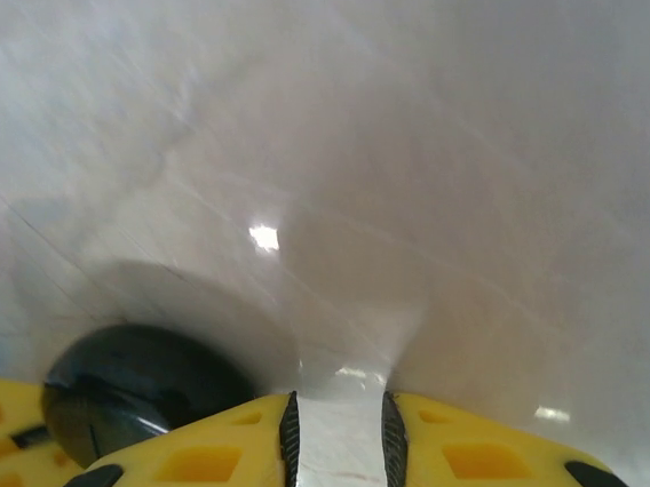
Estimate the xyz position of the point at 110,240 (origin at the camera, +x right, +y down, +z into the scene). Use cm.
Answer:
(-4.3, -0.1, 9.1)

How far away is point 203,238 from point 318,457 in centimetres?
6.2

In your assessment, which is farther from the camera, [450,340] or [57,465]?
[57,465]

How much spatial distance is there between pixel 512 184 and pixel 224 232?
0.158 ft

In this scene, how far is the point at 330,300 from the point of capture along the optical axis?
81mm

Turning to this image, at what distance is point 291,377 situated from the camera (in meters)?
0.096

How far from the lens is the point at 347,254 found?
75 millimetres

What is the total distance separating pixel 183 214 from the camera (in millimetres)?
81

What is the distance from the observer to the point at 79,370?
3.69 inches

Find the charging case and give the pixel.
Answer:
(132, 383)

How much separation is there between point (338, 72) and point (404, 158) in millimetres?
15

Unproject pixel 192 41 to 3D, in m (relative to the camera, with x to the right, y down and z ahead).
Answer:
(-0.019, -0.029, 0.064)

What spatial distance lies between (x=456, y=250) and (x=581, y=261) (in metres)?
0.018

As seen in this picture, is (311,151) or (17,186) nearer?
(311,151)

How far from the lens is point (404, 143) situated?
63mm

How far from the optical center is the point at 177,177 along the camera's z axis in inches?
3.05

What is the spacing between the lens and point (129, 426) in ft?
0.298
